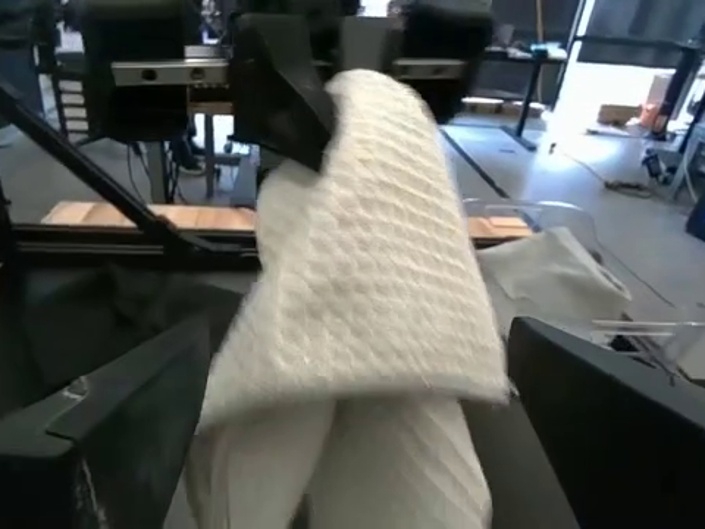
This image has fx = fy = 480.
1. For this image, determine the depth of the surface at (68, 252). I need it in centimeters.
56.4 cm
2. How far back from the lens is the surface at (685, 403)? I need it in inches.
2.7 in
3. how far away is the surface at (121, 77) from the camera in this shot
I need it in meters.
0.197 m
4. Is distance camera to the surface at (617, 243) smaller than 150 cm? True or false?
False
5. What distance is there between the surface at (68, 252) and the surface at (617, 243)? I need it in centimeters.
295.5 cm
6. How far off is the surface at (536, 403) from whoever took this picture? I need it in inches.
3.8 in
